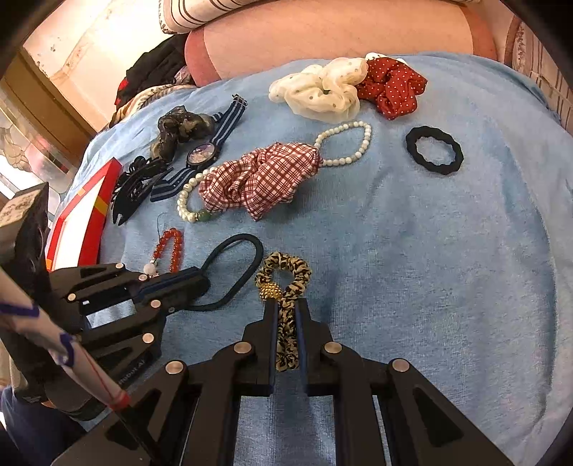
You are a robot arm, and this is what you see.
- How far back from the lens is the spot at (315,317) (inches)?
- Its depth is about 5.1 in.
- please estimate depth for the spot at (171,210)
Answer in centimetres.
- 21.7 cm.
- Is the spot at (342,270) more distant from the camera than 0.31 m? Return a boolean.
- False
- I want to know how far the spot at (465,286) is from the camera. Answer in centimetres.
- Maybe 10.2 cm.
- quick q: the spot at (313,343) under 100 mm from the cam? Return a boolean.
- True
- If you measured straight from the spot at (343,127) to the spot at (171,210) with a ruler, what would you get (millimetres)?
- Approximately 203 mm.
